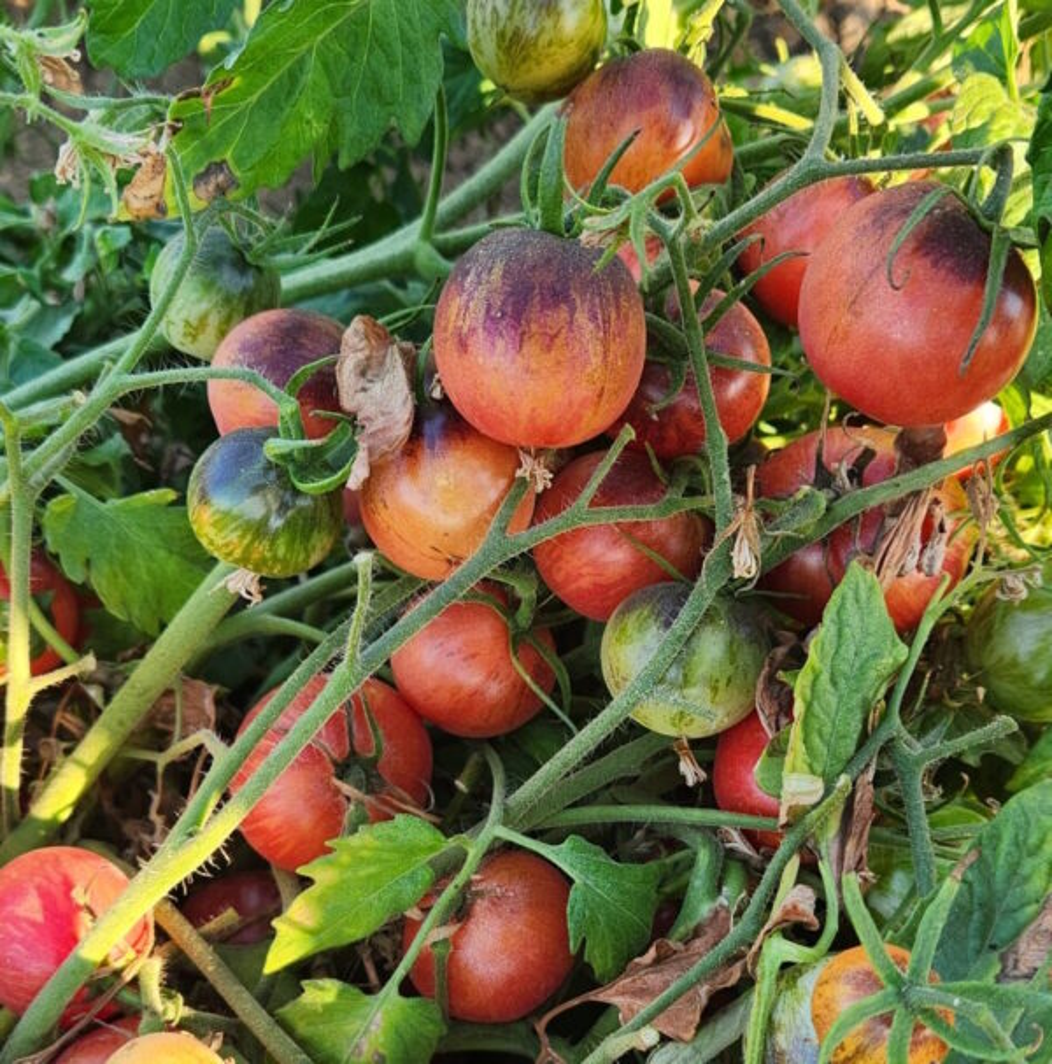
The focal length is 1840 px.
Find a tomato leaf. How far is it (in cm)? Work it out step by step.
Pixel: (838, 688)
Opposite edges: (791, 819), (875, 577)
Span in the image = sqrt((875 - 791)^2 + (819 - 577)^2) = 256 px
True span ≈ 4.7 cm
Depth = focal length * true span / span in the image = 1840 * 4.7 / 256 = 33.8 cm
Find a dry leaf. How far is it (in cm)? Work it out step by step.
Pixel: (376, 391)
Opposite edges: (363, 482), (372, 318)
Span in the image = sqrt((372 - 363)^2 + (482 - 318)^2) = 164 px
True span ≈ 3.2 cm
Depth = focal length * true span / span in the image = 1840 * 3.2 / 164 = 35.9 cm
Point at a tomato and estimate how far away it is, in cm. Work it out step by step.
Pixel: (912, 311)
Opposite edges: (838, 221), (984, 400)
Span in the image = sqrt((984 - 838)^2 + (400 - 221)^2) = 231 px
True span ≈ 4.4 cm
Depth = focal length * true span / span in the image = 1840 * 4.4 / 231 = 35.0 cm
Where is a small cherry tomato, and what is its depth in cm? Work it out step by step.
Pixel: (539, 339)
Opposite edges: (479, 241), (597, 435)
Span in the image = sqrt((597 - 479)^2 + (435 - 241)^2) = 227 px
True span ≈ 4.2 cm
Depth = focal length * true span / span in the image = 1840 * 4.2 / 227 = 34.0 cm
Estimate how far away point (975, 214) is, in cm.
35.4
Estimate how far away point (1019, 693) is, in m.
0.412
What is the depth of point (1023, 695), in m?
0.412
